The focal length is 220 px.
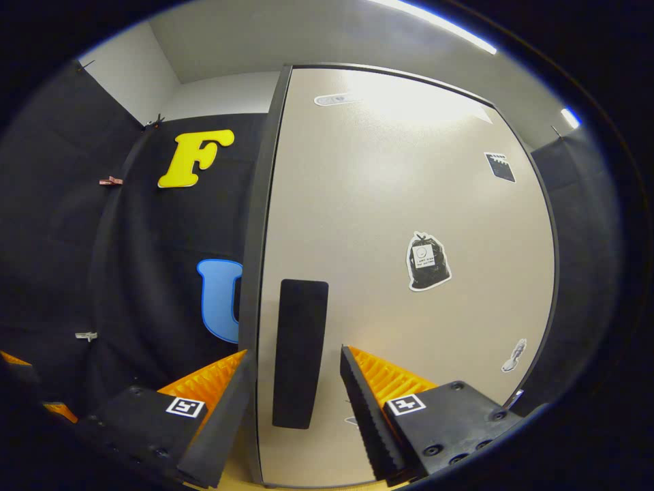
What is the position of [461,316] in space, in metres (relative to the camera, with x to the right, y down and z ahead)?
(0.115, 0.064, 0.150)

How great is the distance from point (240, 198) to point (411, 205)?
64.6cm

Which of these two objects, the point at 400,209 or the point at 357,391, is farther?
the point at 400,209

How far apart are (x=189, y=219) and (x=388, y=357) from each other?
76.0 cm

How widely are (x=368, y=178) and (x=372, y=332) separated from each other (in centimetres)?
13.5

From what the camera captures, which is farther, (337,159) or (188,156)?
(188,156)

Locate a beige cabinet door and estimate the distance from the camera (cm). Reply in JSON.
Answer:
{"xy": [402, 273], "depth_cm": 15.6}

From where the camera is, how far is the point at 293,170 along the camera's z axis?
17.1cm

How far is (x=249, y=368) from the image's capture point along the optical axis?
114mm

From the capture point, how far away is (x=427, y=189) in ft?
0.564

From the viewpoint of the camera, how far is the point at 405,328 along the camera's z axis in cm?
14.7

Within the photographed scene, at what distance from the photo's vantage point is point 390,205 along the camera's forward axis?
0.167m

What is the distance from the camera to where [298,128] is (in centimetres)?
18.3

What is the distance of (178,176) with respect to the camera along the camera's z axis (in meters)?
0.673

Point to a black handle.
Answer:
[300,353]

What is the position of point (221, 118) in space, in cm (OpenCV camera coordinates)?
(-43.9, -65.1, 74.0)

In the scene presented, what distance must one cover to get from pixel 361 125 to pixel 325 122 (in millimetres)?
35

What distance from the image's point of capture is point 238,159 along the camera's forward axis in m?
0.710
